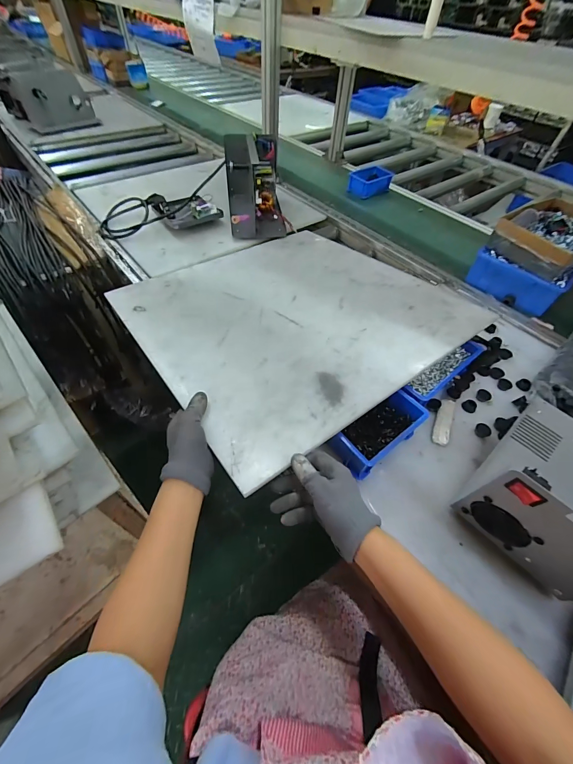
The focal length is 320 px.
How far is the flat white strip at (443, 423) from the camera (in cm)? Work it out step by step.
Edge pixels: (447, 399), (438, 445)
True size ≈ 8.3 cm
Size in pixels = √((447 - 438)² + (445 - 399)²) = 47 px
Depth = focal length × true size / size in pixels = 320 × 8.3 / 47 = 56.5 cm
